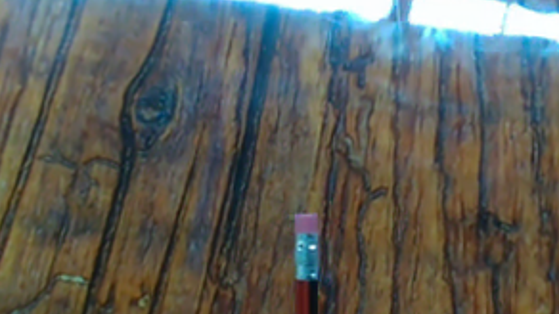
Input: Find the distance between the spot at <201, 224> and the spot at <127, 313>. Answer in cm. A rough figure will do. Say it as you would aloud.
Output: Five centimetres
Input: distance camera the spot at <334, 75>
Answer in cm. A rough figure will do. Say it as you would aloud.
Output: Forty-three centimetres
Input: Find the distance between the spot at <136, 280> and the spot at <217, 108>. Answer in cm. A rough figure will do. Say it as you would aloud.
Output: Nine centimetres
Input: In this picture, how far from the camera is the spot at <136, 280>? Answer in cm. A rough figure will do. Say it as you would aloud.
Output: Thirty-eight centimetres
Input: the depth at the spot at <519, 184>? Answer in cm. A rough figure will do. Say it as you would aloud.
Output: Forty-one centimetres
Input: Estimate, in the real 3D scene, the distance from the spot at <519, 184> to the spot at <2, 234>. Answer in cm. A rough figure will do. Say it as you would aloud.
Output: Twenty-four centimetres
